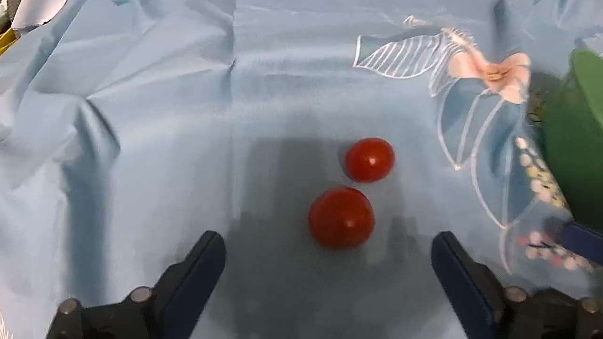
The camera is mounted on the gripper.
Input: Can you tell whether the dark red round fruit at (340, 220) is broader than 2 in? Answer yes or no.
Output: No
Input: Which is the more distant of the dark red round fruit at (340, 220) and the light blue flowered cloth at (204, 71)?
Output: It would be the light blue flowered cloth.
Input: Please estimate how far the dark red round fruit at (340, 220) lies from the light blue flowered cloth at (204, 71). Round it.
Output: They're about 12 cm apart.
